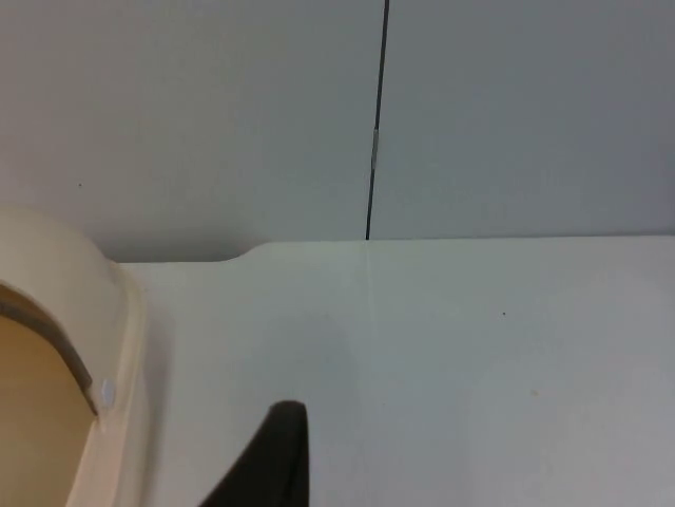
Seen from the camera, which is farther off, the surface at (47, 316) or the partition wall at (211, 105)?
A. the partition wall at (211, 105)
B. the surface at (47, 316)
A.
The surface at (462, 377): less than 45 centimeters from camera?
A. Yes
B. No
B.
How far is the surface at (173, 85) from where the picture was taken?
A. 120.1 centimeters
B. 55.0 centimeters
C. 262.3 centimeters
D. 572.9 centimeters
B.
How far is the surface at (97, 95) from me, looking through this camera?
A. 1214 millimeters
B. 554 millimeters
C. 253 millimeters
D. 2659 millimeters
B.
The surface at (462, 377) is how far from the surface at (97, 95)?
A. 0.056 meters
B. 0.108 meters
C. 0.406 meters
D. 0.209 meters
C.
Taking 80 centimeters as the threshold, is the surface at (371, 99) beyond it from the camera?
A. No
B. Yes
A.
